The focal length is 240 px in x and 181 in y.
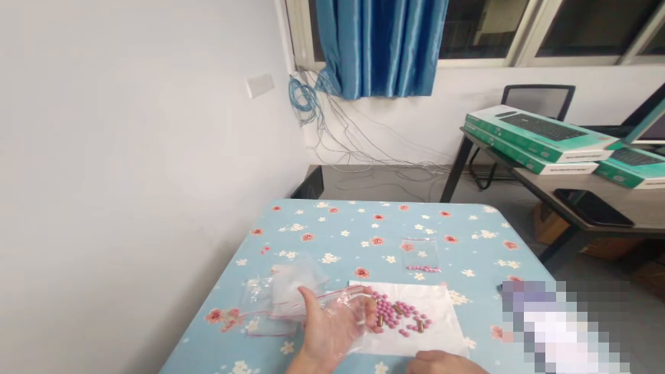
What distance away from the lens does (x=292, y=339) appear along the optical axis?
0.352 meters

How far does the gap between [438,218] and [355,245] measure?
0.755 ft

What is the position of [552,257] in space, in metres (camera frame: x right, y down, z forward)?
(0.526, 0.226, 0.557)

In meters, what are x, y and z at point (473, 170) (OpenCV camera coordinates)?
(1.266, -0.195, 2.130)

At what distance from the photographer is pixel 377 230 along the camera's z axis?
555mm

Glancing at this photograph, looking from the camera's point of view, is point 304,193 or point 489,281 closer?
point 489,281

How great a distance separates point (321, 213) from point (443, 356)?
1.370ft

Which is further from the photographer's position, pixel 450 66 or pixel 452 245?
pixel 450 66

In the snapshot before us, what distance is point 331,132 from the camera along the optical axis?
6.784ft

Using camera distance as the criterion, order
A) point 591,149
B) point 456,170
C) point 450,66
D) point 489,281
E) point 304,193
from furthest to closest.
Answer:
1. point 450,66
2. point 304,193
3. point 456,170
4. point 591,149
5. point 489,281

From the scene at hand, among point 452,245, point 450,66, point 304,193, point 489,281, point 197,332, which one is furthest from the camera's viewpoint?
point 450,66

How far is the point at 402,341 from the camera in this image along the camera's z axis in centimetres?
33.6

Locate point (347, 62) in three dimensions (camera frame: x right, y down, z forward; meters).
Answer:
(0.102, -1.074, 1.592)

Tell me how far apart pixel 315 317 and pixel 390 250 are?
9.59 inches

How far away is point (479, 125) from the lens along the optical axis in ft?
3.108

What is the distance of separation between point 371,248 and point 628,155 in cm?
80.2

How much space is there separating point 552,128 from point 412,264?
0.736 meters

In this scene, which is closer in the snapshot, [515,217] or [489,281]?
[489,281]

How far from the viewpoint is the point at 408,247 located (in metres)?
0.502

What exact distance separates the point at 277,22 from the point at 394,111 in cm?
104.0

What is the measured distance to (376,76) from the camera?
5.281ft

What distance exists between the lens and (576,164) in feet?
2.063

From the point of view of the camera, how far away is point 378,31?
144.4 cm
